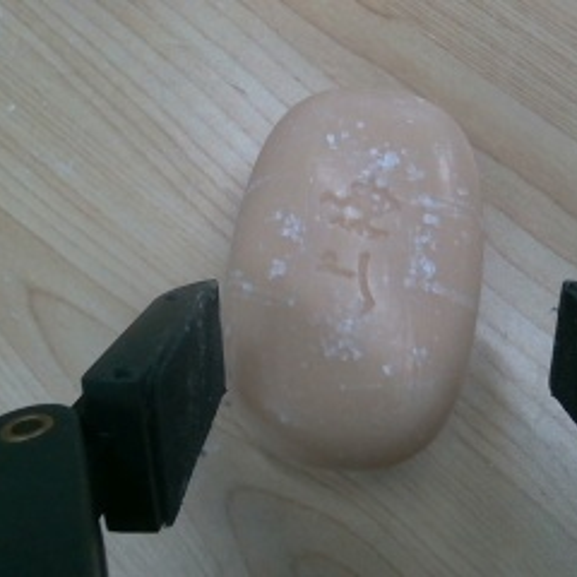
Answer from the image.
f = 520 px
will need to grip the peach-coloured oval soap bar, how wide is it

About 55 mm

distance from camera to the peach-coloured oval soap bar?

About 108 mm

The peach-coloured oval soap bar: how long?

About 86 mm

